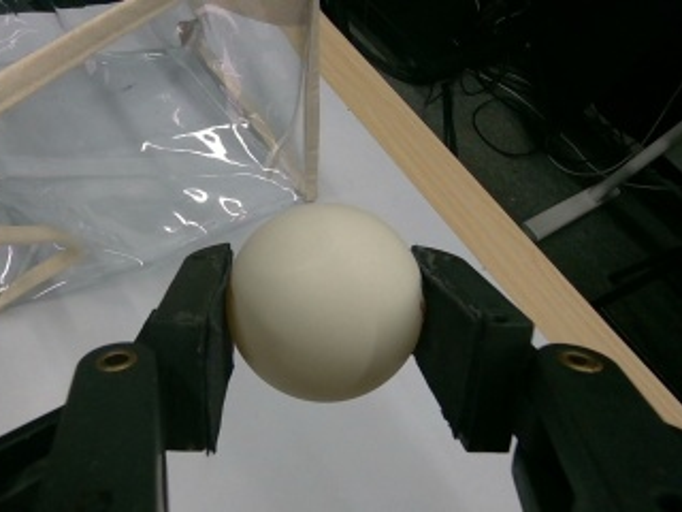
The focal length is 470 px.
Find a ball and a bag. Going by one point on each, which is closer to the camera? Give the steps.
Ball: pixel (325, 306), depth ≈ 8.0 cm
Bag: pixel (65, 139), depth ≈ 35.6 cm
Comparison: 8.0 < 35.6
Closer to the camera: ball
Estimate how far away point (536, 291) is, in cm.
41.9
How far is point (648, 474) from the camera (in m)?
0.048
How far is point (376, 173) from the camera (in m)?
0.420
